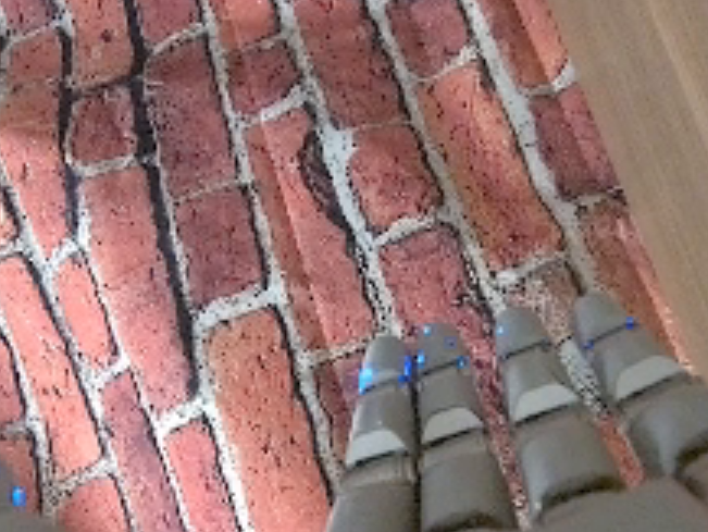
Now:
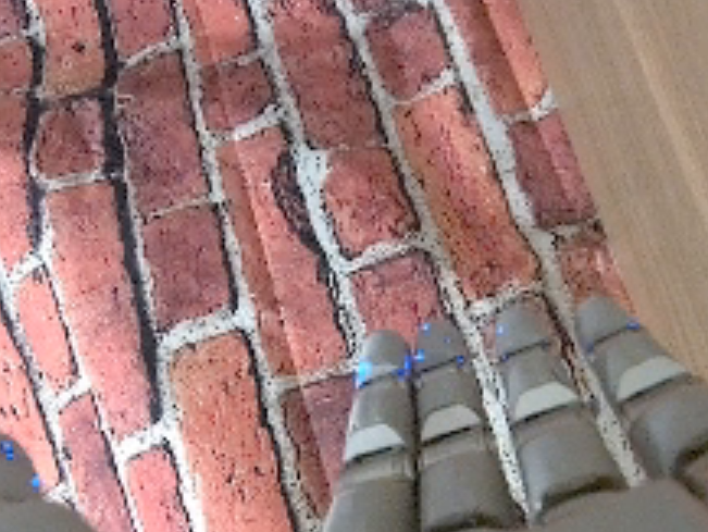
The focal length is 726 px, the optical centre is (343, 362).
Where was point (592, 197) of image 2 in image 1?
[613, 167]
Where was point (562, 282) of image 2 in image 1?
[586, 251]
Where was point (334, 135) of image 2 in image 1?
[358, 114]
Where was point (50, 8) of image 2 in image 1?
out of view
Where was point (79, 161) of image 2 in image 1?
[112, 148]
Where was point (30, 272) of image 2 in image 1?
[69, 256]
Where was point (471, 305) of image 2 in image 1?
[496, 275]
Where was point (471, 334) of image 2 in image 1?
[496, 306]
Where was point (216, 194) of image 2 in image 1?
[245, 175]
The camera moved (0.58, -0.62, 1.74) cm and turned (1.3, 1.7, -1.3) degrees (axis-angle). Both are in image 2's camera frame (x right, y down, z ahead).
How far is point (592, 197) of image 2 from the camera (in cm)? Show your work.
In image 1: (613, 167)
Lens distortion: small, but non-square pixels can throw off triangulation
Depth by eye ≈ 50.5 cm
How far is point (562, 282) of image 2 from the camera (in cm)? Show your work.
In image 1: (586, 251)
Lens distortion: small, but non-square pixels can throw off triangulation
Depth by eye ≈ 49.1 cm
